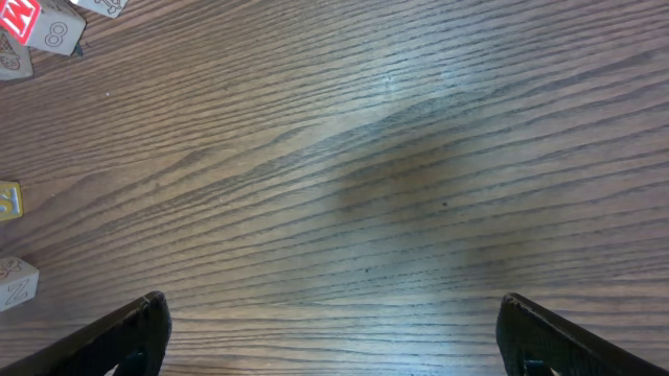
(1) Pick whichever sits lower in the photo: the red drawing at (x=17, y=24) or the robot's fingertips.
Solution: the robot's fingertips
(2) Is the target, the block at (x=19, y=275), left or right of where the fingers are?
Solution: left
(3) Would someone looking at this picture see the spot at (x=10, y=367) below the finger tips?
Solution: yes
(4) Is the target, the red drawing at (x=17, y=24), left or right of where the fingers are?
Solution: left
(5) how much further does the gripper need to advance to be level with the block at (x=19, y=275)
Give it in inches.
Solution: about 6.0 inches
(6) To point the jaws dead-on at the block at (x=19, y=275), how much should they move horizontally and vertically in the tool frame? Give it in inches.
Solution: 10.3 inches left, 4.5 inches down
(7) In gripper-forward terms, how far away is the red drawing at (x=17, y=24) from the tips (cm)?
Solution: about 16.8 centimeters
